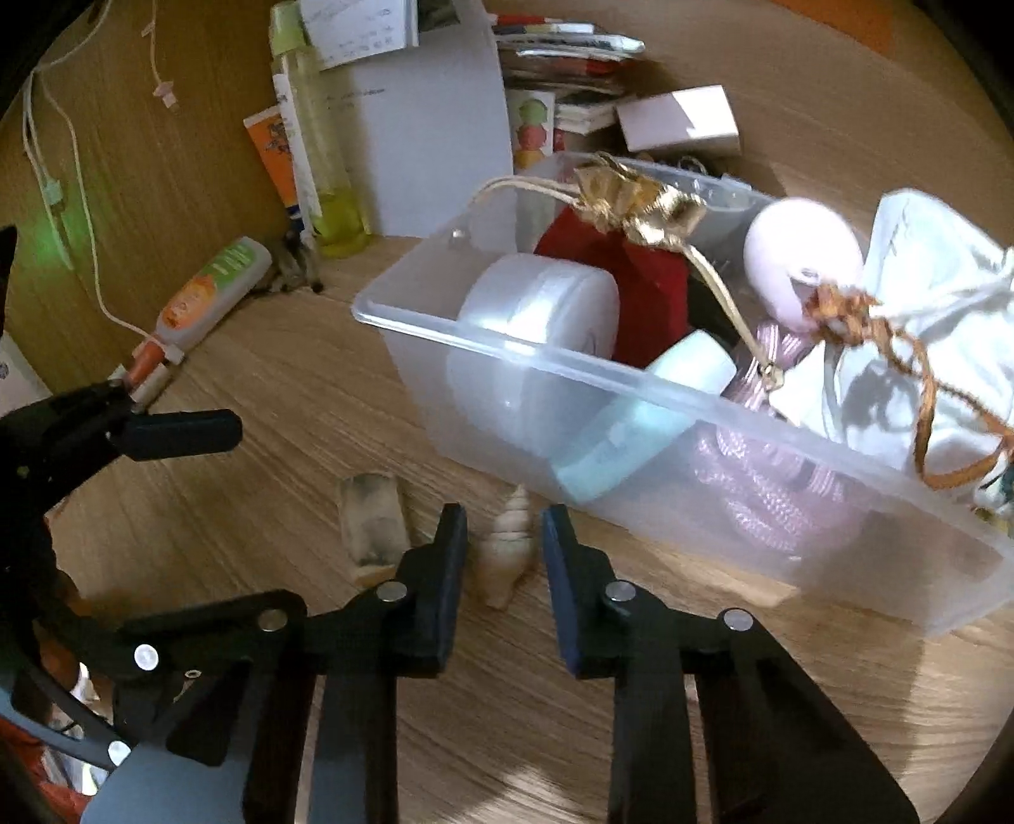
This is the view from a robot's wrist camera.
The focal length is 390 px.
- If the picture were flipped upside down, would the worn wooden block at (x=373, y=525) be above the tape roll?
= yes
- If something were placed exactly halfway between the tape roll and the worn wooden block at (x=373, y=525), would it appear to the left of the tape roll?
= yes
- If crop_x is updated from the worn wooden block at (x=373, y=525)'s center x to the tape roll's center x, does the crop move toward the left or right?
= right
